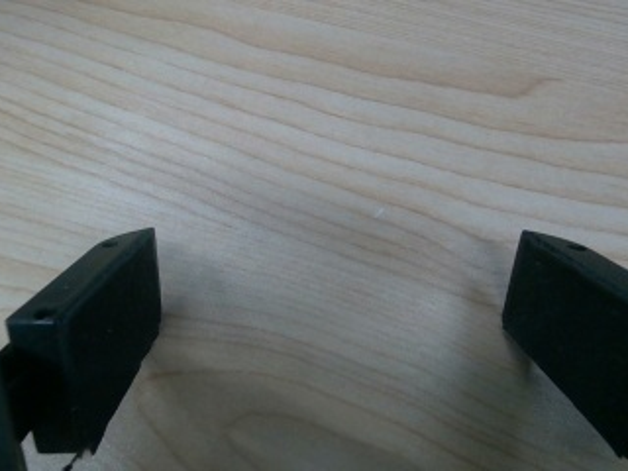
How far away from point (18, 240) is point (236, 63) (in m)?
0.09

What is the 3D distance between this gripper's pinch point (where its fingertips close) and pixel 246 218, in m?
0.02

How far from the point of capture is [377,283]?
0.348 feet

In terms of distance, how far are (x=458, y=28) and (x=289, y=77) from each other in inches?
2.51

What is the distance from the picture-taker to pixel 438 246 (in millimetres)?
112

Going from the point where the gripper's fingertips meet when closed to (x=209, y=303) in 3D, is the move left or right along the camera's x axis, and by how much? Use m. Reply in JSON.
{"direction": "left", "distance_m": 0.028}

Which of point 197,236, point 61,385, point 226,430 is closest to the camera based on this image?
point 61,385

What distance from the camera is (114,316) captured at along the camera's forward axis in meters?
0.07

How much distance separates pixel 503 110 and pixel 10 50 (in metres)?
0.17

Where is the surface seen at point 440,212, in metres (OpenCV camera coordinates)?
(0.034, -0.006, 0.116)

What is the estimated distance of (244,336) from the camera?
0.10m

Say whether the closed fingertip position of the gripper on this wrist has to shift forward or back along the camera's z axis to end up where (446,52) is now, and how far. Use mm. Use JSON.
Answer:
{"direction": "forward", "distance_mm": 33}

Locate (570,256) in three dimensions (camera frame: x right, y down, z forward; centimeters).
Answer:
(4.5, 0.4, 7.7)

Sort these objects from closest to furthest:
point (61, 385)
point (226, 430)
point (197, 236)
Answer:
point (61, 385) → point (226, 430) → point (197, 236)

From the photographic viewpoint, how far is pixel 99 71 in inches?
5.38

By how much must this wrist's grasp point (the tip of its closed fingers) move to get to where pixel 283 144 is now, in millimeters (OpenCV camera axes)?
(-11, -33, 12)

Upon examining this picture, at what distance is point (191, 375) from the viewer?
0.309 ft

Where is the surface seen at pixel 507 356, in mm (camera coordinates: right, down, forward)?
(44, 28, 99)

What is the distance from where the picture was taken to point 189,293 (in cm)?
10.3

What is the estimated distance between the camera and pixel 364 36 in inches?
5.83

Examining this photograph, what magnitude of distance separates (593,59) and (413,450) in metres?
0.14

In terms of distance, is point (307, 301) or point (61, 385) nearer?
point (61, 385)

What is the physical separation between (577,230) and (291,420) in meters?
0.09

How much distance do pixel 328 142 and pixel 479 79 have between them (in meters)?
0.06

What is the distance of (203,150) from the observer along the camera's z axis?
123 mm

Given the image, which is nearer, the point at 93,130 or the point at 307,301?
the point at 307,301

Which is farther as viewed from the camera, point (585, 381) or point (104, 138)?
point (104, 138)
